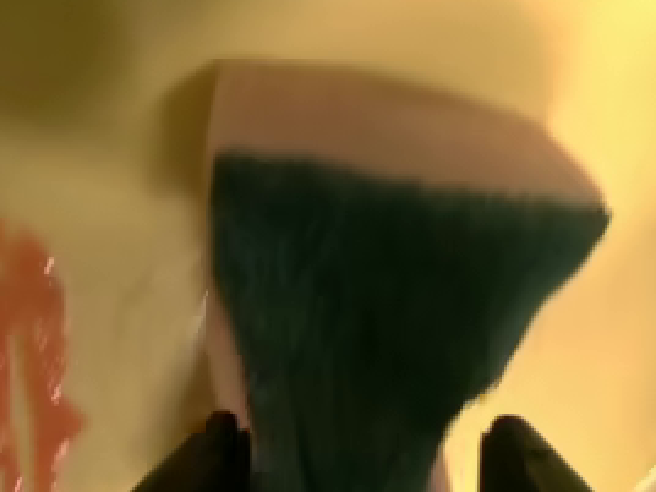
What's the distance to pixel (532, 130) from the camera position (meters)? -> About 0.117 m
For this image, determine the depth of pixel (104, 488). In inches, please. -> About 5.7 in
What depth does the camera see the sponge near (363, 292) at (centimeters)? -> About 9.5 cm
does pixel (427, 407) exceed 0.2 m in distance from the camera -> No
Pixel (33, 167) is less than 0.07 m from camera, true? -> No
